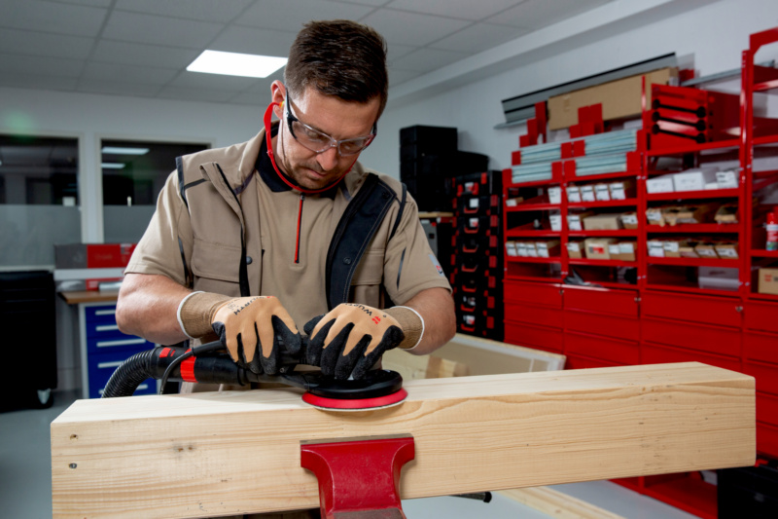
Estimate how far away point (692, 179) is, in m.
2.828
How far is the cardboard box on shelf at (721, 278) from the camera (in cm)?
325.0
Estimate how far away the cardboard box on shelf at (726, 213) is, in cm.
272.9
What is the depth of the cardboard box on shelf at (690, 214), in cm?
288.3
